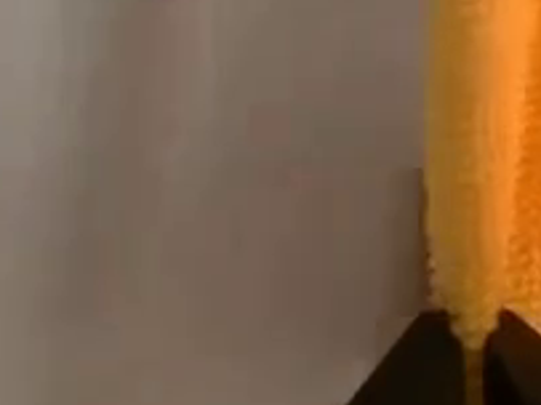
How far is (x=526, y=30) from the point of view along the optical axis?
0.369 feet

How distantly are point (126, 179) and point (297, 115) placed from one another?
0.025 m

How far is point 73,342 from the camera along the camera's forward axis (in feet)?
0.412

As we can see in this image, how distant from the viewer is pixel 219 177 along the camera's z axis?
4.73 inches

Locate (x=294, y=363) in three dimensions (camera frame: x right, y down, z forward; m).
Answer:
(0.004, 0.022, 0.119)

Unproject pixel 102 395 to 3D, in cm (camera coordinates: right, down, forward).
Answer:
(-2.3, 2.7, 12.5)

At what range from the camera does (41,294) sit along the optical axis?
0.126 m

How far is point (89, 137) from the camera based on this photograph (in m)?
0.124

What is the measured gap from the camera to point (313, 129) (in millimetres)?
117

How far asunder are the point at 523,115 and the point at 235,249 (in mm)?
43

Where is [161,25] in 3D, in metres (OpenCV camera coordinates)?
(-0.014, -0.024, 0.121)

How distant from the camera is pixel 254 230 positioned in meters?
0.119

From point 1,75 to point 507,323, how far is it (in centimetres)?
7.7

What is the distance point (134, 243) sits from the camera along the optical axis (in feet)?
0.404

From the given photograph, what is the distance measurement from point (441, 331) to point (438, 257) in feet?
0.062

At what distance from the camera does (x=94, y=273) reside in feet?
0.408

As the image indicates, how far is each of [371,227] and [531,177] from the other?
23mm
